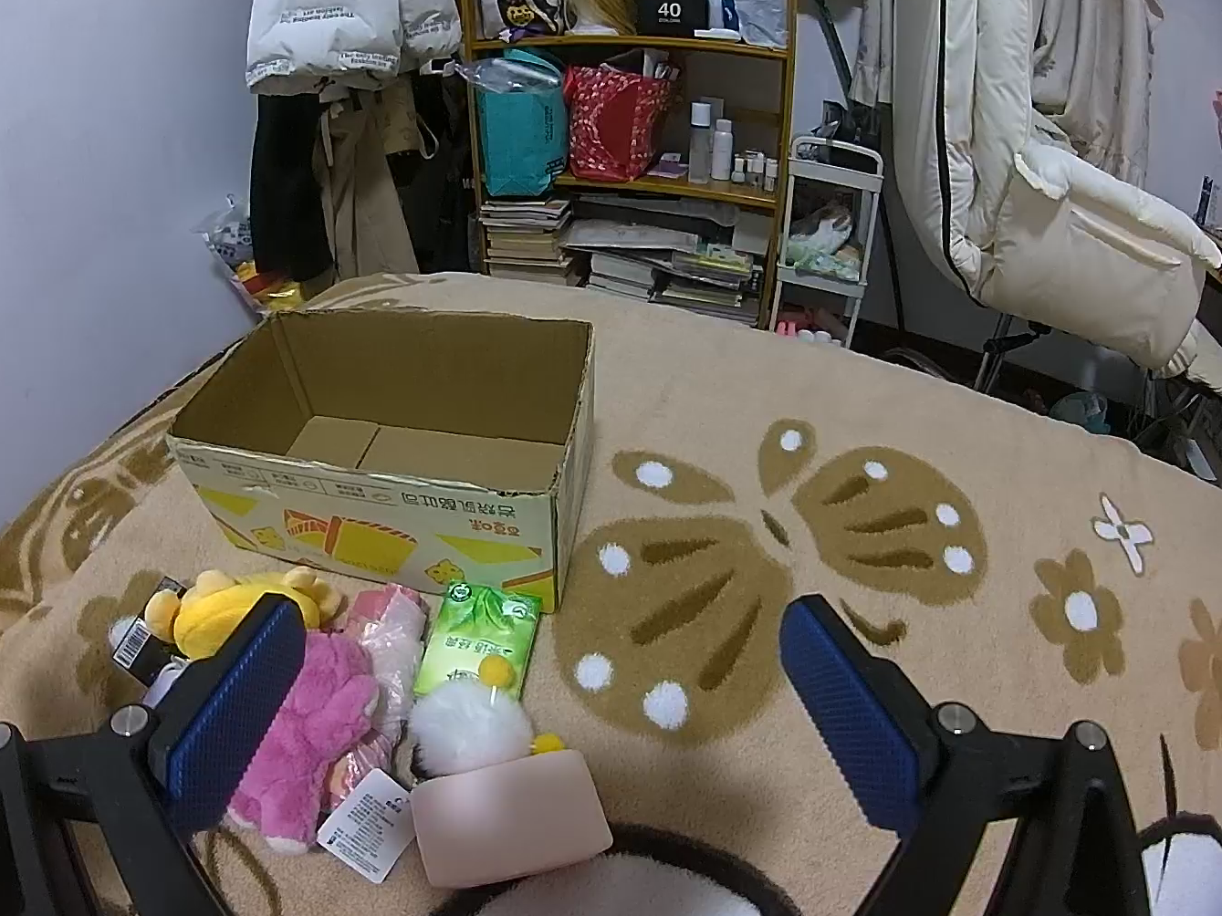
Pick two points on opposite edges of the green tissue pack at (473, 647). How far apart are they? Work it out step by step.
Real span ≈ 5.4 cm
Edges: (428, 637), (529, 661)
Apparent span = √((529 − 428)² + (661 − 637)²) = 104 px
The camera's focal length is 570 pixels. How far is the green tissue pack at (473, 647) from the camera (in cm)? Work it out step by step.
Depth = focal length × real span / apparent span = 570 × 5.4 / 104 = 29.6 cm
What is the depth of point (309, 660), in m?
0.230
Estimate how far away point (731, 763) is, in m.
0.241
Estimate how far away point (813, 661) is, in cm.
8.8
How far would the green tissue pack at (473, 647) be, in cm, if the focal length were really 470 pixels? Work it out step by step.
Depth = focal length × real span / apparent span = 470 × 5.4 / 104 = 24.4 cm
